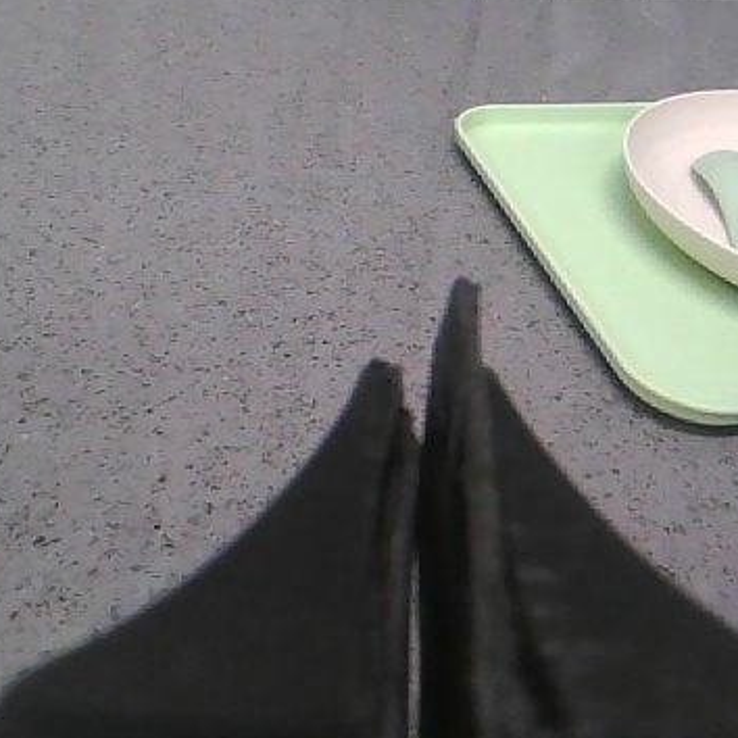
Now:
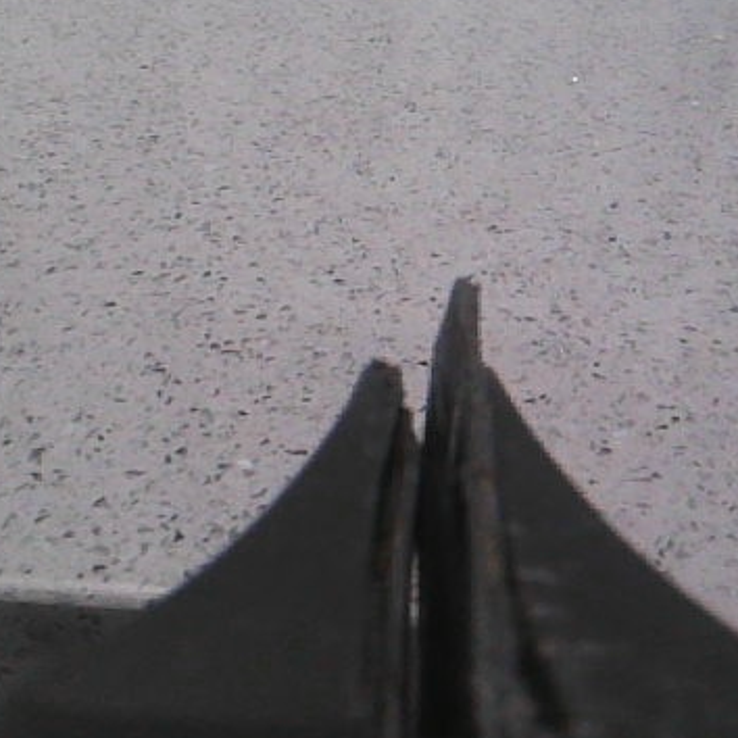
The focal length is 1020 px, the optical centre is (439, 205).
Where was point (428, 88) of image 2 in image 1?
out of view
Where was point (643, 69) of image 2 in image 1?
[199, 277]
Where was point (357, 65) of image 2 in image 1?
out of view
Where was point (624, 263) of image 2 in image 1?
[156, 553]
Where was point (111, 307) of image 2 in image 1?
out of view
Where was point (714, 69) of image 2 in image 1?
[265, 265]
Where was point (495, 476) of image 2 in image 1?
on the gripper
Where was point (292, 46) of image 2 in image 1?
out of view
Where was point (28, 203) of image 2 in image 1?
out of view
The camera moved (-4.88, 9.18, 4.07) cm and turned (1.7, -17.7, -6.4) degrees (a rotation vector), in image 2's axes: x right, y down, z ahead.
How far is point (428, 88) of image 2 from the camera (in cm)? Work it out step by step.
Same point in image 1: out of view, so can't triangulate
Depth ≈ 36.6 cm
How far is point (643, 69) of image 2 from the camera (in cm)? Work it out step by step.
Same point in image 1: (199, 277)
Lens distortion: small
With the camera's turn undone = (199, 277) rotated by (-1.7, 17.7, 6.4) degrees = (510, 296)
Shift in y = 296 - 69 = 227 px
Pixels from centre = 296 - 205 = 91 px
Depth = (focal length × move down - pixels from centre × move ahead) / shift = (1020 × 9.18 - 91 × 4.07) / 227 = (9363.6 - 370.37) / 227 = 8993.23 / 227 = 39.6 cm
